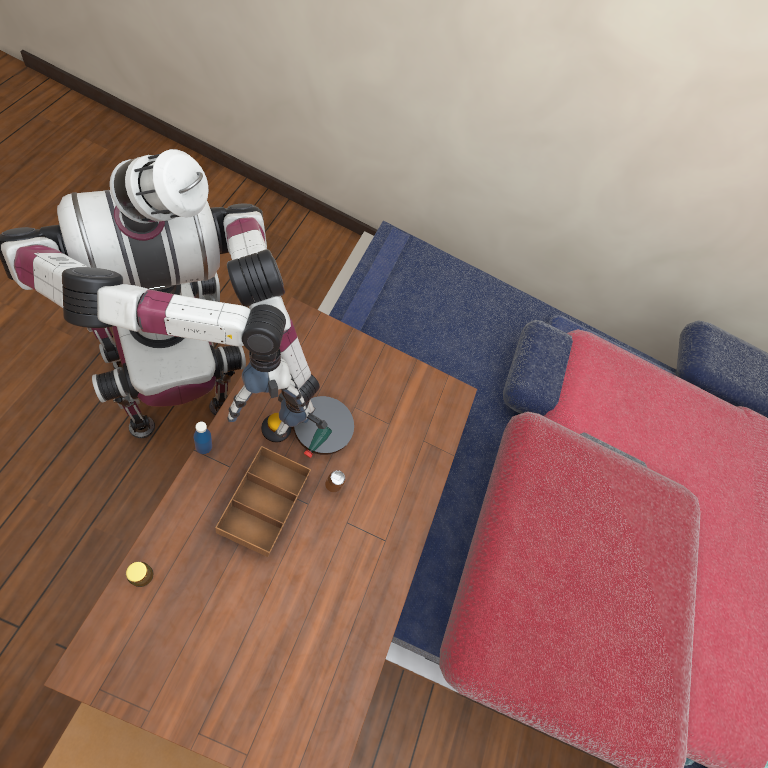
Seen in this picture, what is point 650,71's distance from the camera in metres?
1.760

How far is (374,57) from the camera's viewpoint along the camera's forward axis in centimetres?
206.6

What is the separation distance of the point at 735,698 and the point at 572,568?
0.601m

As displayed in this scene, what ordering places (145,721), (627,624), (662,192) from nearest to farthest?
(145,721) < (627,624) < (662,192)

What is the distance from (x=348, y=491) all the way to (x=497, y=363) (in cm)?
84.5

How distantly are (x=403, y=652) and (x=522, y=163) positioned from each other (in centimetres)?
195.7

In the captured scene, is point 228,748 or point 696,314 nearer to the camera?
point 228,748

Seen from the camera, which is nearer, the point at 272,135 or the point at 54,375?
the point at 54,375

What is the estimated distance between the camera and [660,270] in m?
2.367

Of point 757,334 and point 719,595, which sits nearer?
point 719,595

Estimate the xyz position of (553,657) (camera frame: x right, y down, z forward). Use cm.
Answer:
(43.1, 69.6, 130.6)

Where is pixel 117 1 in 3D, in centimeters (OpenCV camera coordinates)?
(-118.6, -170.2, 228.3)

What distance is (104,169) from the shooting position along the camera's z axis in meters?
2.608

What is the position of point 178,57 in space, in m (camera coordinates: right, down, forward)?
(-0.960, -1.526, 2.398)

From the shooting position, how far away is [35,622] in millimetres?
1739

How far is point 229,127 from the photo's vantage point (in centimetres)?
261.7

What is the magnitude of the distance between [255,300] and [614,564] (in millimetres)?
1221

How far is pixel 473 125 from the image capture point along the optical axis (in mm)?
2141

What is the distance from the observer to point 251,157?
107.25 inches

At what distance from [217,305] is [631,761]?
145.8cm

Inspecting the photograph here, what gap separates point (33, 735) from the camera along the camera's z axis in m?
1.615

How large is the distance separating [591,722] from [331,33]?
247.9cm

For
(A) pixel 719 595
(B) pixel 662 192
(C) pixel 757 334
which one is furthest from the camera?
(C) pixel 757 334
